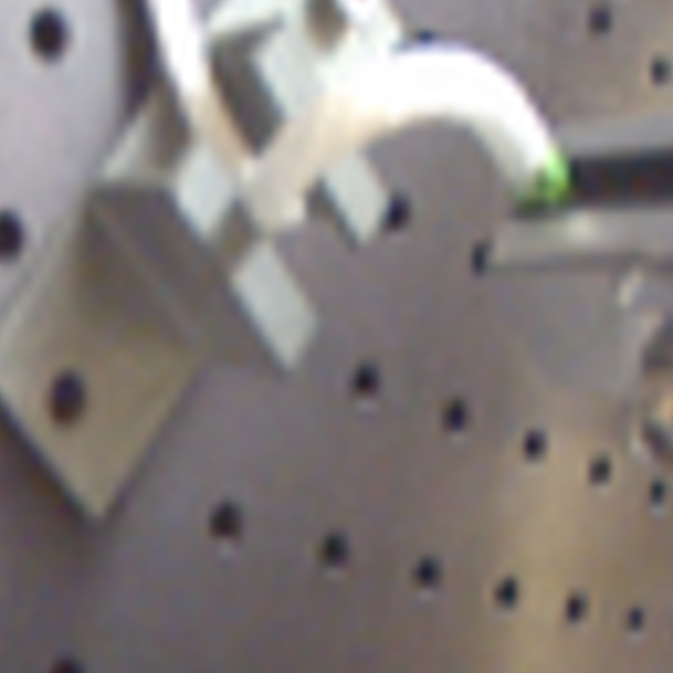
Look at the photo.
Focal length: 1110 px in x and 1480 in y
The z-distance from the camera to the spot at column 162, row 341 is 17.9 centimeters.
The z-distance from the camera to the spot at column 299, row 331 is 16.5 centimeters.
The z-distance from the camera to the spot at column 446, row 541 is 22.8 centimeters.
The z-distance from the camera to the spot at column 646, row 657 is 27.7 centimeters.
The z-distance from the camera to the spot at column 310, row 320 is 16.6 centimeters.
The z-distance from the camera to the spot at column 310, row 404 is 20.3 centimeters.
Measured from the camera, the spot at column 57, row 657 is 17.6 centimeters away.
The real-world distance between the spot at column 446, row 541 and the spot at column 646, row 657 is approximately 8.2 centimeters.
